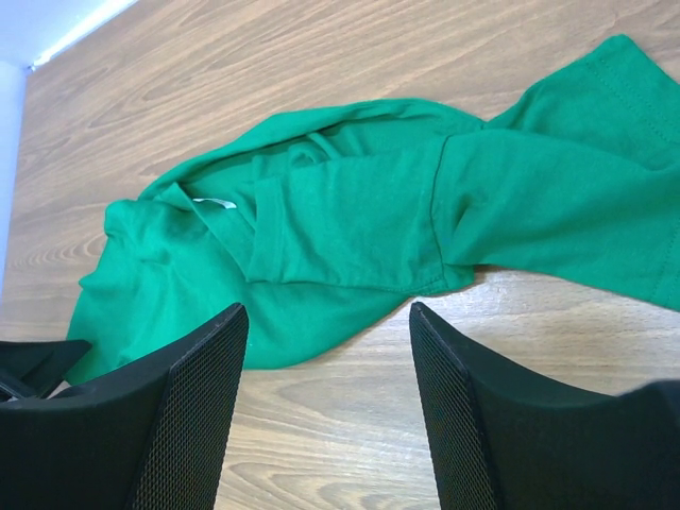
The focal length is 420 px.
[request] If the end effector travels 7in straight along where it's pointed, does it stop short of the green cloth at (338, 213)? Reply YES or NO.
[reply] NO.
